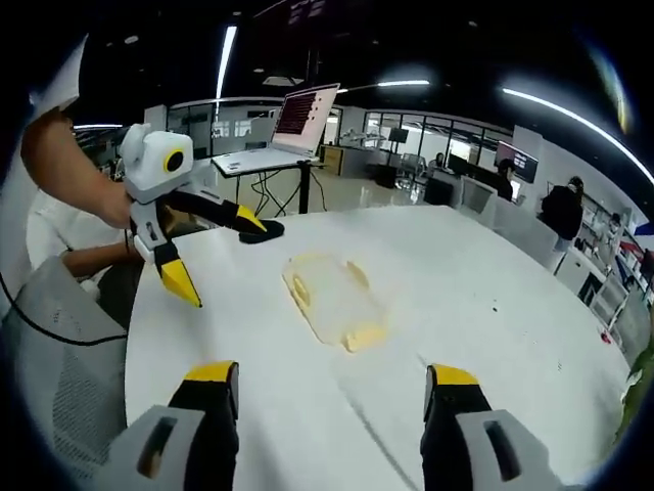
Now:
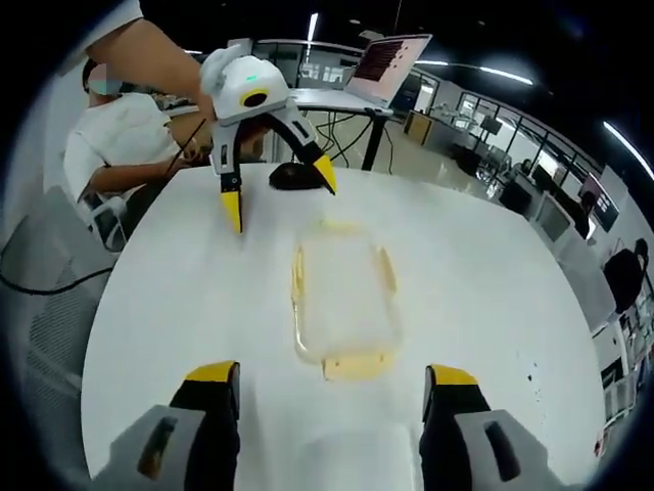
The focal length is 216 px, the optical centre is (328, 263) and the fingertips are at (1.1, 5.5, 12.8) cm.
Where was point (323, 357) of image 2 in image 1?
[341, 339]
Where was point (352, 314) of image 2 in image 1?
[346, 308]
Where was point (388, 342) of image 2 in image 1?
[379, 317]
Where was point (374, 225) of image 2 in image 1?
[334, 250]
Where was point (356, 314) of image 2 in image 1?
[349, 307]
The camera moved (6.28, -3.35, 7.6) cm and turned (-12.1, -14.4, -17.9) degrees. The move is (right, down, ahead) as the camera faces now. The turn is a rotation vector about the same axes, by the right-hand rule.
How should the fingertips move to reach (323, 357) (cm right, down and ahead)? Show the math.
Same point in image 1: (341, 339)
Lens distortion: small
Corrected for the turn = (341, 339) rotated by (12.1, 14.4, 17.9) degrees = (377, 301)
Disparity in y = 301 − 357 = -56 px
Pixels from centre = 301 − 263 = 38 px
Depth = (focal length × move down − pixels from centre × move ahead) / disparity = (216 × (-3.35) − 38 × 7.6) / (-56) = (-723.6 − 288.8) / (-56) = -1012.4 / (-56) = 18.1 cm
Right of the camera ≈ -0.5 cm
Down from the camera ≈ 8.4 cm
Offset = (right, down, depth) − fingertips = (-0.5, 8.4, 18.1) − (1.1, 5.5, 12.8) = (-1.6, 2.9, 5.3) cm
Between the fingers? no
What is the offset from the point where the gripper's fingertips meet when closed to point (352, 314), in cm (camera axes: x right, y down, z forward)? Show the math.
Same point in image 1: (346, 308)
Lens distortion: small
Corrected for the turn = (346, 308) rotated by (12.1, 14.4, 17.9) degrees = (393, 275)
Disparity in x = 393 − 352 = 41 px
Pixels from centre = 393 − 328 = 65 px
Depth = (focal length × move right − pixels from centre × move ahead) / disparity = (216 × 6.28 − 65 × 7.6) / 41 = (1356.48 − 494) / 41 = 862.48 / 41 = 21.0 cm
Right of the camera = (x − centre x) × depth / focal length = (352 − 328) × 21.0 / 216 = 2.3 cm
Down from the camera = (y − centre y) × depth / focal length = (314 − 263) × 21.0 / 216 = 5.0 cm
Offset = (right, down, depth) − fingertips = (2.3, 5.0, 21.0) − (1.1, 5.5, 12.8) = (1.2, -0.5, 8.2) cm
Between the fingers? no
